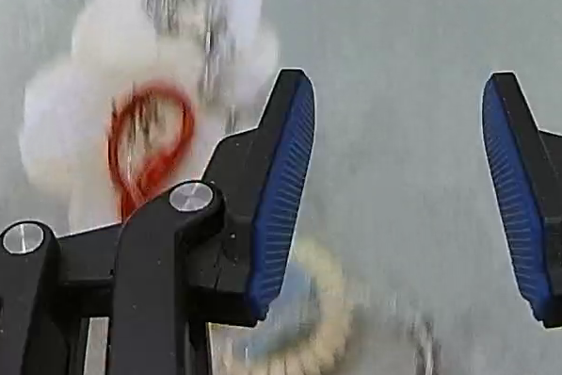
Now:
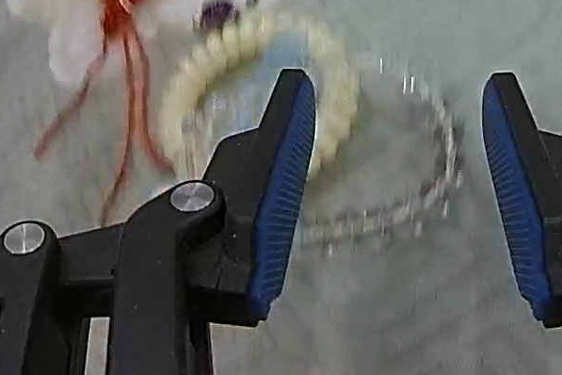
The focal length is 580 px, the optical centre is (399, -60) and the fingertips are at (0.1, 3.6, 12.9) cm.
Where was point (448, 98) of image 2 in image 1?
[429, 322]
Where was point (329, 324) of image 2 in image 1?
out of view
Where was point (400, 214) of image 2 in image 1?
out of view
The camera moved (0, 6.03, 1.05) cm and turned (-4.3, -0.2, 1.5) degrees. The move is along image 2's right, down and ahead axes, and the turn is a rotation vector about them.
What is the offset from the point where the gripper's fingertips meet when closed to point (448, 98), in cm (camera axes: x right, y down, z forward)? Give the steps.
In image 1: (429, 322)
Lens distortion: too large to triangulate
Depth by eye ≈ 14.2 cm
Right of the camera = (x - centre x) × depth / focal length = (448 - 399) × 14.2 / 580 = 1.2 cm
Down from the camera = (y - centre y) × depth / focal length = (98 - (-60)) × 14.2 / 580 = 3.9 cm
From the fingertips = (right, down, depth) - fingertips = (1.2, 3.9, 14.2) - (0.1, 3.6, 12.9) = (1.1, 0.3, 1.3) cm
Would closing now pinch that exact spot? maybe
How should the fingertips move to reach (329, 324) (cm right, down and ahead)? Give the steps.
In image 1: out of view, so can't triangulate
Depth by eye ≈ 11.2 cm
Right of the camera ≈ -1.6 cm
Down from the camera ≈ 8.9 cm
From the fingertips = (right, down, depth) - fingertips = (-1.6, 8.9, 11.2) - (0.1, 3.6, 12.9) = (-1.7, 5.3, -1.7) cm
Would closing now pinch that exact spot? no
